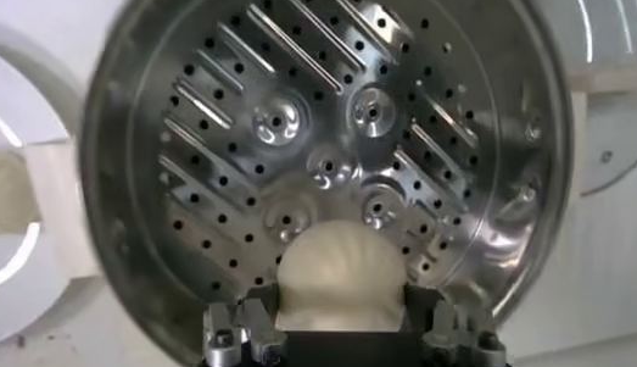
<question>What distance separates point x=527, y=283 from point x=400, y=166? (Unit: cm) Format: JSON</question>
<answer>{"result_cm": 12.0}</answer>
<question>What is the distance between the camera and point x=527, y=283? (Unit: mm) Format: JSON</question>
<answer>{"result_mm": 260}</answer>
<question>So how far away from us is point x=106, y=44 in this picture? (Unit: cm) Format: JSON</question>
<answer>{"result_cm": 20.0}</answer>
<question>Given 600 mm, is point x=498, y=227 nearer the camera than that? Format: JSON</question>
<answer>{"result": true}</answer>
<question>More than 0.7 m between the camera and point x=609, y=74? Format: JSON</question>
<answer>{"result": false}</answer>
